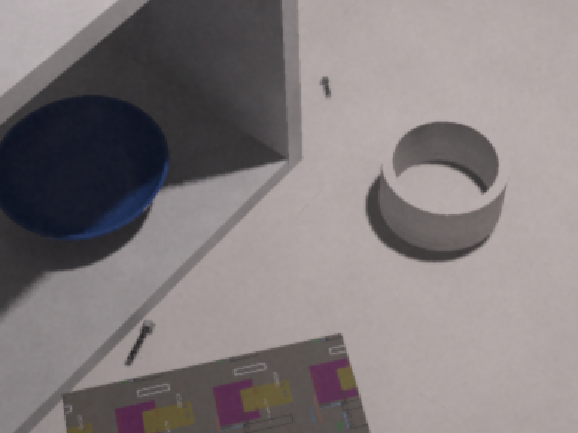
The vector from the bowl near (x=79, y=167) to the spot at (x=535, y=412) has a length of 0.38 m.
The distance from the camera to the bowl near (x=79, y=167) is 0.86 m.
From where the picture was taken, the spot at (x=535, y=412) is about 0.76 m away.
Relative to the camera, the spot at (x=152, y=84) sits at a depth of 0.91 m.
